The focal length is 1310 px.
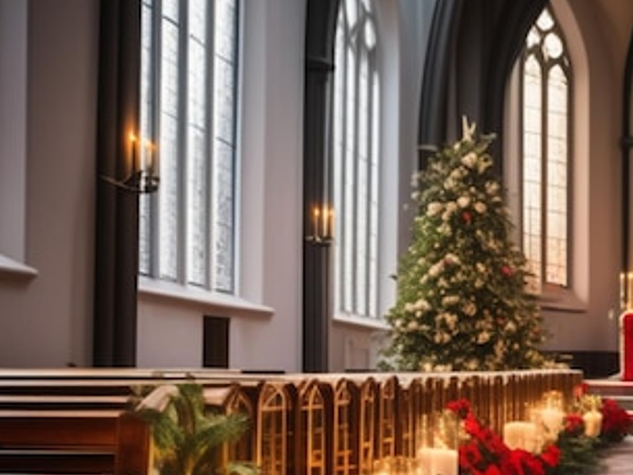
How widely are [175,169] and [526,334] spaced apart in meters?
4.93

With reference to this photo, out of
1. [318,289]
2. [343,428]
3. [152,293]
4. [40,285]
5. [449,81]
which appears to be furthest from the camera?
[449,81]

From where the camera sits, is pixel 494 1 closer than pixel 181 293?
No

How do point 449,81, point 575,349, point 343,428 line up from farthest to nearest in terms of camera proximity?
point 575,349 > point 449,81 > point 343,428

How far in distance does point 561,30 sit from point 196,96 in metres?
13.5

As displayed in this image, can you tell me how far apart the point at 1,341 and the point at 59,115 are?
172cm

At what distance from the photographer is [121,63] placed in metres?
9.52

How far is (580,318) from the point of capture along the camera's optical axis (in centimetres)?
2365

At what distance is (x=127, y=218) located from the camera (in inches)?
373

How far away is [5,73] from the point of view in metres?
8.73

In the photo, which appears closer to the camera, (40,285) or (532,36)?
(40,285)

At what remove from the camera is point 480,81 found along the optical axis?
66.7 ft

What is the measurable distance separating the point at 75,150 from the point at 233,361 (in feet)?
11.9

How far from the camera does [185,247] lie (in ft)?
37.9

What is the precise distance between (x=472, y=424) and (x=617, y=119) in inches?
705

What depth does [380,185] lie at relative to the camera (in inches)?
698

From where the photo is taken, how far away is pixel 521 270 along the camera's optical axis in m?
14.7

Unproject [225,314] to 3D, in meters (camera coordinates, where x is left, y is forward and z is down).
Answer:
(0.82, 11.98, 0.70)

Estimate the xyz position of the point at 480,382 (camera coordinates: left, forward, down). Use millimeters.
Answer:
(-1073, 8550, 953)

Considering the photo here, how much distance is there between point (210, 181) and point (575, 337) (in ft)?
42.2

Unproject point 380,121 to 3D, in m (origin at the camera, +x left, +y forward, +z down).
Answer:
(-0.87, 17.85, -1.57)

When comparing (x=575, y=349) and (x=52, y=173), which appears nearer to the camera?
(x=52, y=173)

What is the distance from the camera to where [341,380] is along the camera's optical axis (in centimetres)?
555
